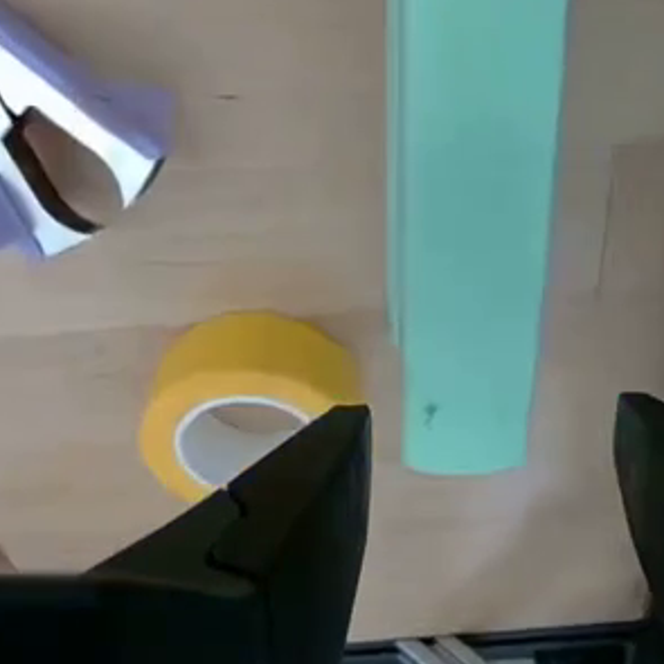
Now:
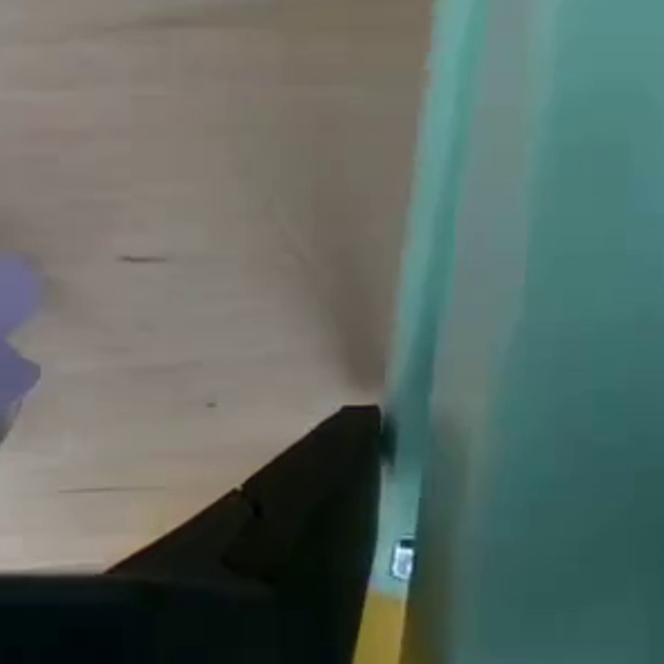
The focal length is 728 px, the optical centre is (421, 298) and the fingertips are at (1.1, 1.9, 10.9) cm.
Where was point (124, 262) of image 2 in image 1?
[222, 98]
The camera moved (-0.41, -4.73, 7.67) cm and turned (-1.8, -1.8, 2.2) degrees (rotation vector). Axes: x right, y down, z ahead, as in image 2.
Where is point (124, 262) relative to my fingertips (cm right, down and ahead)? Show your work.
Match in image 1: (222, 98)
Lens distortion: small
Corrected for the turn = (222, 98) rotated by (1.8, 1.8, -2.2) degrees = (237, 82)
Disparity in y = 82 - 262 = -180 px
Pixels from centre = 82 - 298 = -216 px
Depth = (focal length * move down - pixels from centre * move ahead) / disparity = (728 * (-4.73) - (-216) * 7.67) / (-180) = (-3443.44 - (-1656.72)) / (-180) = -1786.72 / (-180) = 9.9 cm
Right of the camera = (x - centre x) * depth / focal length = (124 - 421) * 9.9 / 728 = -4.0 cm
Down from the camera = (y - centre y) * depth / focal length = (262 - 298) * 9.9 / 728 = -0.5 cm
Offset = (right, down, depth) - fingertips = (-4.0, -0.5, 9.9) - (1.1, 1.9, 10.9) = (-5.1, -2.4, -1.0) cm
Between the fingers? no
